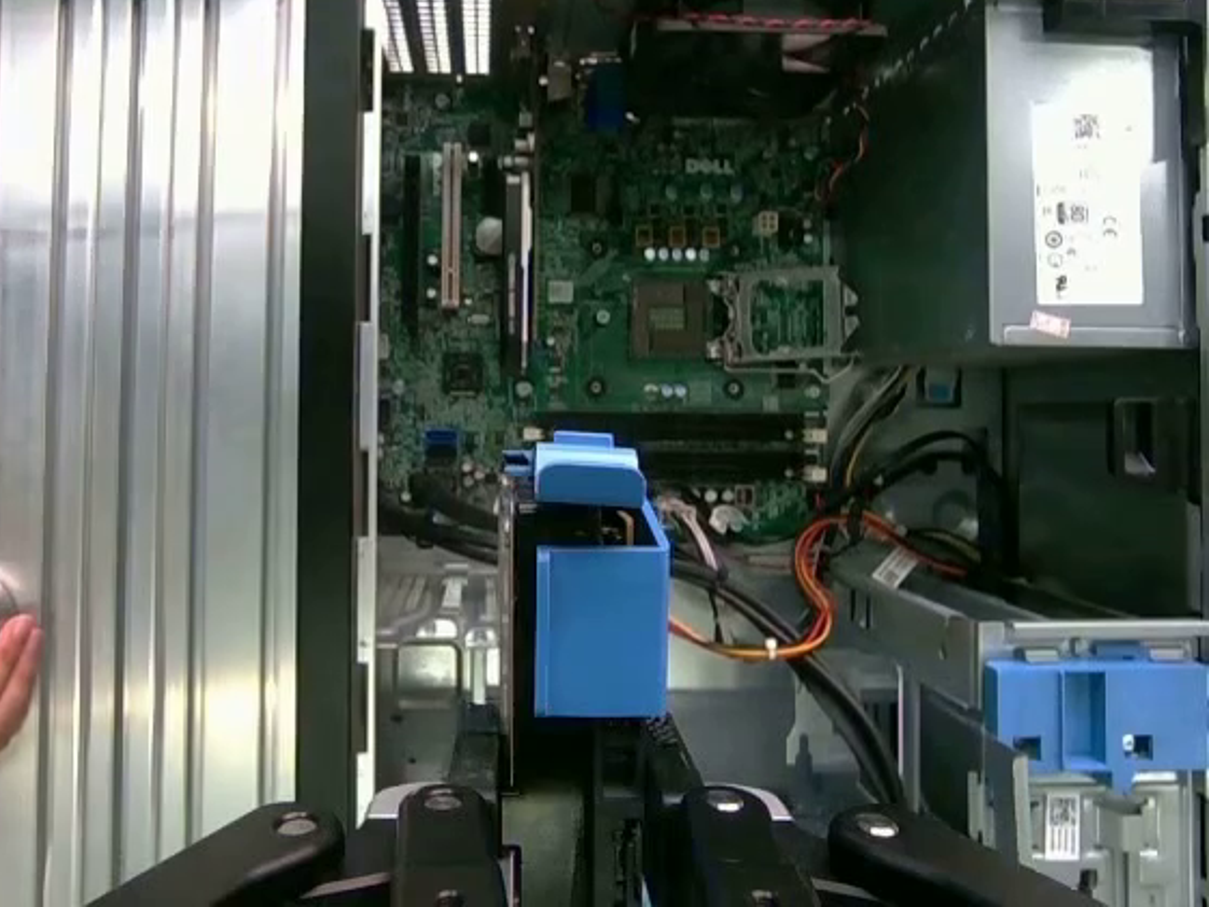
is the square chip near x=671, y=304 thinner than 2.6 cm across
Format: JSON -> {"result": false}
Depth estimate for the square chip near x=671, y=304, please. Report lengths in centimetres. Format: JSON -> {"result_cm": 45.8}
